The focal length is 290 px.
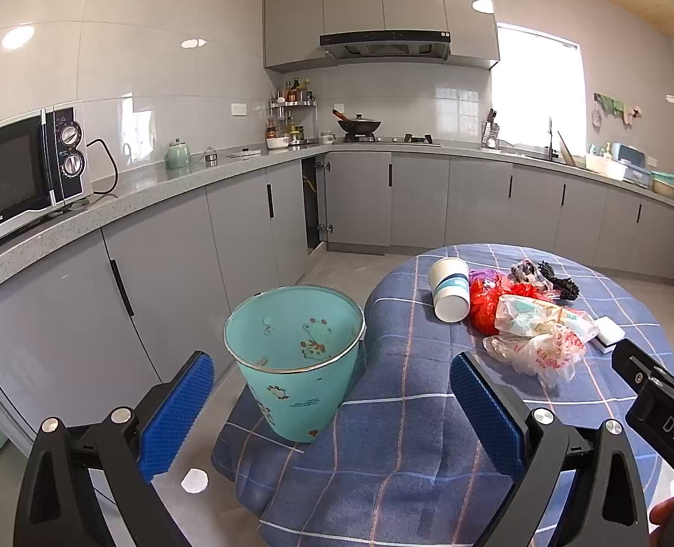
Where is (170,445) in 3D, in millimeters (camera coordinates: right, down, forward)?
(-51, 53, 68)

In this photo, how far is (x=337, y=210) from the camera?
2037mm

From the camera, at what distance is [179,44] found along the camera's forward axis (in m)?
1.042

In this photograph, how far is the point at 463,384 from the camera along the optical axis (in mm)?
95

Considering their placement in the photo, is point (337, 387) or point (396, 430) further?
point (337, 387)

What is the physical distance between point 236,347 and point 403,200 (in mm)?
1677

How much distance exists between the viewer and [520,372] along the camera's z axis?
28.4cm

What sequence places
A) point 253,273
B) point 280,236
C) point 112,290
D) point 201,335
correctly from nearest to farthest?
point 112,290 → point 201,335 → point 253,273 → point 280,236

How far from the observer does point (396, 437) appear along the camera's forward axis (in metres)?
0.278

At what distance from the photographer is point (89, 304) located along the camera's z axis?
46.6 centimetres

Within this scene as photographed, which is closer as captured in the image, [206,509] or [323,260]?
[206,509]

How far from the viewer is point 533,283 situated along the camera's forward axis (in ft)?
1.288

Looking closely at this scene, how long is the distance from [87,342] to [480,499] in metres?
0.733

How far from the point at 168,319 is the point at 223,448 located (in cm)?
39.8

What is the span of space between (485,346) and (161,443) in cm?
35.4

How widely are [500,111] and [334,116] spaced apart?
141.1 centimetres

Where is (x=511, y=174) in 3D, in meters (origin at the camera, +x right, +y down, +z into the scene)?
(1.132, -0.639, 1.593)

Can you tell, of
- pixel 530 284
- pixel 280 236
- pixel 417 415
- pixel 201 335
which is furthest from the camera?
pixel 280 236

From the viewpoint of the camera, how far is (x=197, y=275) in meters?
0.842

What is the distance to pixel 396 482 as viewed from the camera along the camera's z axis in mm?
231

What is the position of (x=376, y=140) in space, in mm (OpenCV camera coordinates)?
(290, -978, 1996)

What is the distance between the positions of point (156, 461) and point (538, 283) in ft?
1.630
